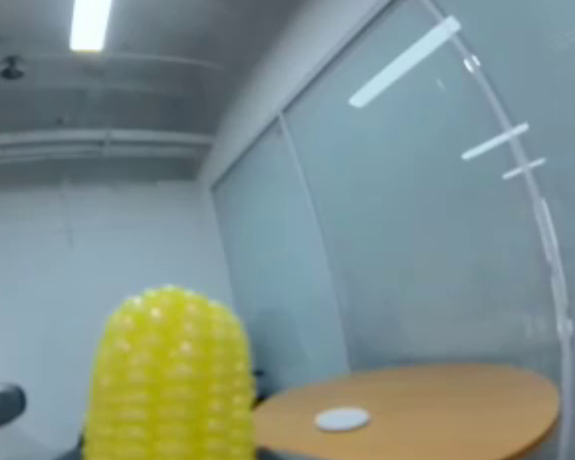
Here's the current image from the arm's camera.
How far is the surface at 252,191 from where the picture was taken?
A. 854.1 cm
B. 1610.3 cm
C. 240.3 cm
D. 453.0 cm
C
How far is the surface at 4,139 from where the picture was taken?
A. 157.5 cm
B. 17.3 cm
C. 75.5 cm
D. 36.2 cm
A
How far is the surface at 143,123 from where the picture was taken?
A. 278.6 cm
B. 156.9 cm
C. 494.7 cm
A
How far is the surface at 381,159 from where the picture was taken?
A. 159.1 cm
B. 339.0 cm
A
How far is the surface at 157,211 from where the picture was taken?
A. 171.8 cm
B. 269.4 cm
B
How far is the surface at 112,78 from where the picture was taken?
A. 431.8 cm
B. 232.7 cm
B
